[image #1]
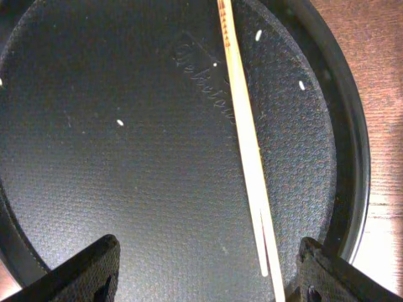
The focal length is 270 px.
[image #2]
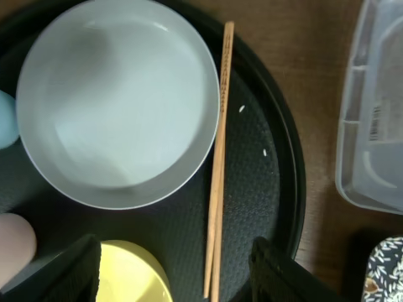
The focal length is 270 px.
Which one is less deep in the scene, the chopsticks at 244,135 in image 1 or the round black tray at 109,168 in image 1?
Looks like the chopsticks.
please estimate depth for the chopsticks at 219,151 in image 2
The depth is 23.5 cm.
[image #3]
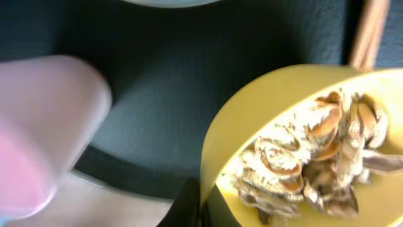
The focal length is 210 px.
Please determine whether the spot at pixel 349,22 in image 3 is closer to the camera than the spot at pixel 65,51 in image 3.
Yep
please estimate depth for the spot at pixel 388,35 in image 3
Estimated at 12.0 cm.
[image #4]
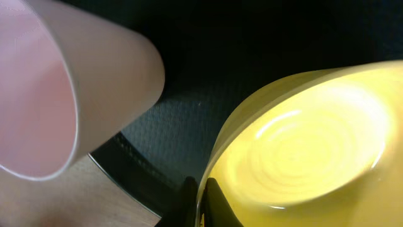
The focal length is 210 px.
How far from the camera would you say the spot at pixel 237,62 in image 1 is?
Close to 18.5 cm.
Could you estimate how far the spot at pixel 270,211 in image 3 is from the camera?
Close to 12.1 cm.
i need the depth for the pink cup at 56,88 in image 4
The camera is 11.1 cm from the pink cup at 56,88 in image 4.
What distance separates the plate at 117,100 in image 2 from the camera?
Depth: 25.3 cm.
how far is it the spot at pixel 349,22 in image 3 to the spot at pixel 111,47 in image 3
Roughly 15.3 cm in a straight line.
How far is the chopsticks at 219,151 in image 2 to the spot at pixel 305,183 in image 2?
approx 7.4 cm
